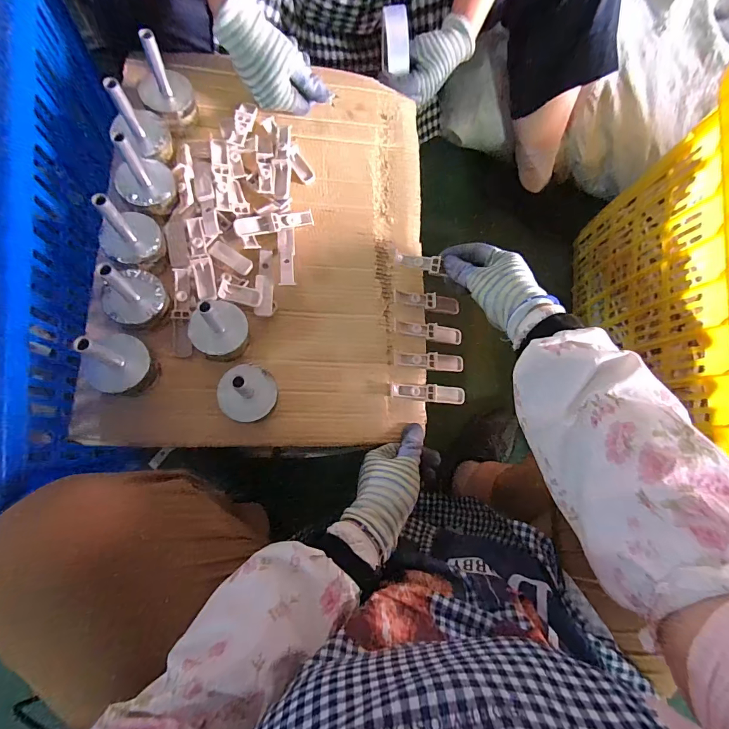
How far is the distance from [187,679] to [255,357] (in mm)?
296

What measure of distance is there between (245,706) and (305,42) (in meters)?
0.91

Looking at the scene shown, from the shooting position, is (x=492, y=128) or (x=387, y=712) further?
(x=492, y=128)

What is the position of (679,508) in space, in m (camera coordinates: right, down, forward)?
(0.192, 0.088, 0.228)

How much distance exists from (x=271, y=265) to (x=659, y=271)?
60.2 centimetres

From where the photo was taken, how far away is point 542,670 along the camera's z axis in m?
0.21

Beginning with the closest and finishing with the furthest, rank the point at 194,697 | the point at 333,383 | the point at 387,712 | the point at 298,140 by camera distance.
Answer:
the point at 387,712 → the point at 194,697 → the point at 333,383 → the point at 298,140

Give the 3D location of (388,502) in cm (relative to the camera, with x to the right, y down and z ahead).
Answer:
(2.5, 14.0, 38.0)

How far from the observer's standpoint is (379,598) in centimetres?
32.6

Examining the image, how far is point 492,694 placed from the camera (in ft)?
0.61

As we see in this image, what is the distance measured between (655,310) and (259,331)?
1.985 ft

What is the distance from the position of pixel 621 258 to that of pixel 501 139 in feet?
1.17

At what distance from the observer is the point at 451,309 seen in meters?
0.51

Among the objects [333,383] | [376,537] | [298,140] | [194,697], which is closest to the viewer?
[194,697]

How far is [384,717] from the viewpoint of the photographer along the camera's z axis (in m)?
0.18

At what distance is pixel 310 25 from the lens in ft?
2.09

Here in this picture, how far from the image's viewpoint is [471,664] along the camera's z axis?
0.681 ft

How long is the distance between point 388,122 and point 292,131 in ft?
0.46

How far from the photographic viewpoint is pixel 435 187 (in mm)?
871

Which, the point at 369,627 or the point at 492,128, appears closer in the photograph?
the point at 369,627

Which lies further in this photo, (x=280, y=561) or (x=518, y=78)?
(x=518, y=78)

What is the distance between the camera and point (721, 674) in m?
0.18

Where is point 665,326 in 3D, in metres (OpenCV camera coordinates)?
(0.459, -0.059, 0.571)
